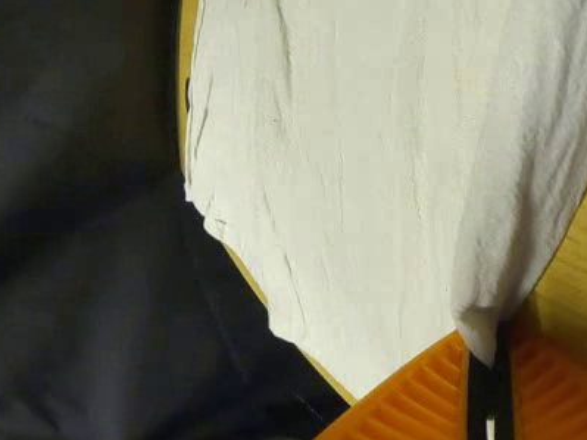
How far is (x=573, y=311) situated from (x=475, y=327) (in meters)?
0.028

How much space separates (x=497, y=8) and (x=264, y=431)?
0.752 meters

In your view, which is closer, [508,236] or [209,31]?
[508,236]

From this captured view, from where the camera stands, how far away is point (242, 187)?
35.5 cm

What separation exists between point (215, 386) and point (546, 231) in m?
0.685

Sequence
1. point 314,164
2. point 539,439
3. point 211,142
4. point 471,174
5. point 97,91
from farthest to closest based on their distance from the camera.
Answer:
point 97,91 → point 211,142 → point 314,164 → point 471,174 → point 539,439

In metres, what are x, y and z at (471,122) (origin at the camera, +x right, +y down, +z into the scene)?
(0.050, -0.031, 0.123)

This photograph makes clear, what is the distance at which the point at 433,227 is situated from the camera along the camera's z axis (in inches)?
6.00

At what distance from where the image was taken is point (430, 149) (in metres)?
0.143

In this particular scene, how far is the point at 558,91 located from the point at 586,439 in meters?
0.088

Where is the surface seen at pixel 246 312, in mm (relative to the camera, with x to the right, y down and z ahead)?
(-81, 160, 722)

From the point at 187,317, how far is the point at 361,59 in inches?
23.65

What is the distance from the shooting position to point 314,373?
2.482 ft

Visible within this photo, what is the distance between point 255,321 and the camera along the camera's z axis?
0.725 m

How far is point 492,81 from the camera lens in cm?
10.9

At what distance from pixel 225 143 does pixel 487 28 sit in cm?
28.5

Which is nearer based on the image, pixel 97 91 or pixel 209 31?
pixel 209 31

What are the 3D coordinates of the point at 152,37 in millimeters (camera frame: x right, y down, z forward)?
(-214, -256, 588)

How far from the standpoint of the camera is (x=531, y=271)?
0.384 feet

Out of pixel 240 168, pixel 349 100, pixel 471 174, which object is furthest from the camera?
pixel 240 168

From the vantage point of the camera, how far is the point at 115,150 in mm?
625

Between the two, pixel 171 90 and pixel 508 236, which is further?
pixel 171 90

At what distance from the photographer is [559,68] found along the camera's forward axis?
0.087m
